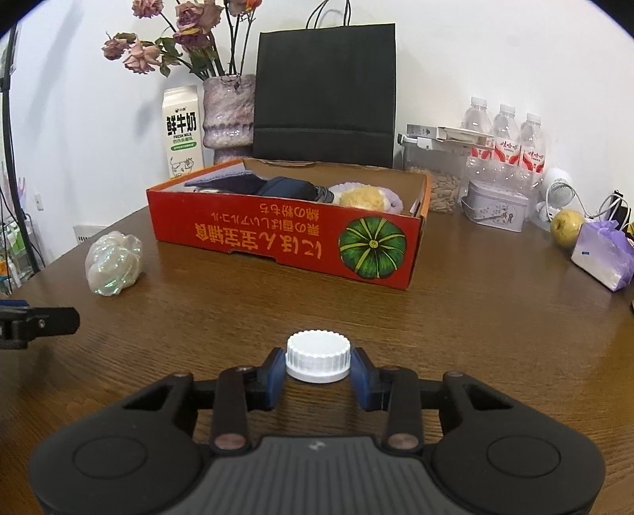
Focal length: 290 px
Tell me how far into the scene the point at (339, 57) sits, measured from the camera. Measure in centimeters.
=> That's 37.6 centimeters.
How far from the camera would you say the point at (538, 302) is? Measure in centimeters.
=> 24.6 centimeters or so.
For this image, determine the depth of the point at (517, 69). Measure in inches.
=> Looks like 14.2 inches.
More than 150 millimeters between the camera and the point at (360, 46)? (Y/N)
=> Y
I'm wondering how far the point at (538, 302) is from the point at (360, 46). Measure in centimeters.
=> About 44.7 centimeters apart.
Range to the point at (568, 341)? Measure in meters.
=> Roughly 0.194 meters from the viewpoint.
